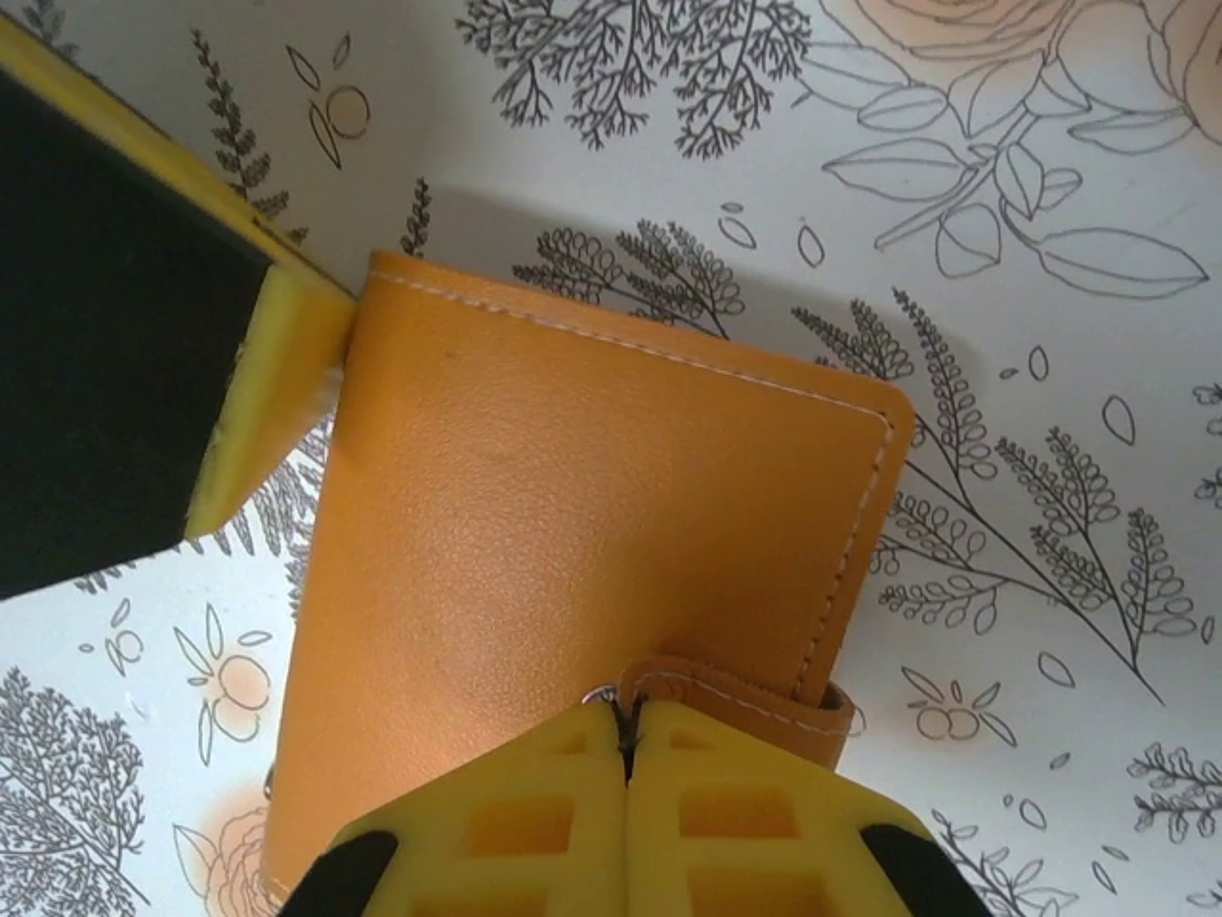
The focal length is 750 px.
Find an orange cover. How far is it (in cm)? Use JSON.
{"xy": [579, 497], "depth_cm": 9.6}
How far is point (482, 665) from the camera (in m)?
0.103
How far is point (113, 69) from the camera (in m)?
0.118
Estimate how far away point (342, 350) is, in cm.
10.3
